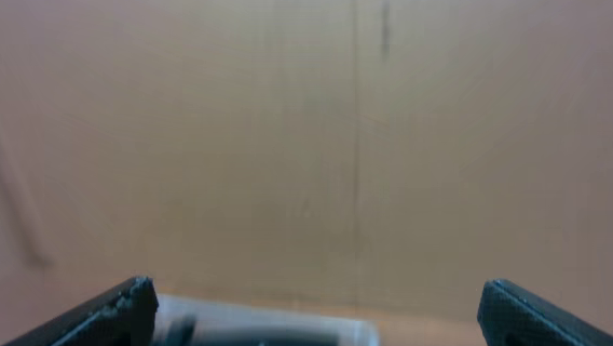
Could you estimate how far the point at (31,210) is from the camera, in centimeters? 91.9 cm.
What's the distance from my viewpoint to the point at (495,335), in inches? 3.4 in.
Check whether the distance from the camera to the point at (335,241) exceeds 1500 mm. No.
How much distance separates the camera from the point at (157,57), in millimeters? 663 mm.
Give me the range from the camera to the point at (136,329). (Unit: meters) 0.088 m.
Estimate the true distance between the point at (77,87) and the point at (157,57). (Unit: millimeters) 217 mm.
